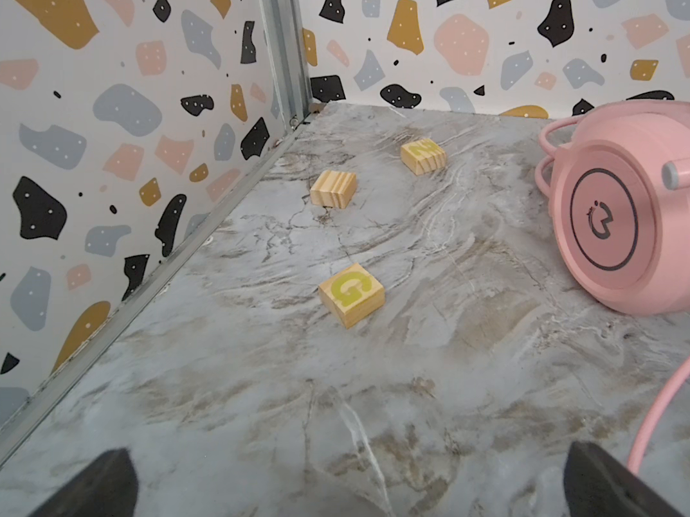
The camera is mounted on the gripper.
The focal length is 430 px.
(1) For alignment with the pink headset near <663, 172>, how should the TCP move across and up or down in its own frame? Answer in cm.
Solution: You'd move 13.2 centimetres right and 2.6 centimetres up.
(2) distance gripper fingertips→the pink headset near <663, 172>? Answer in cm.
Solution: 17.3 centimetres from the fingertips.
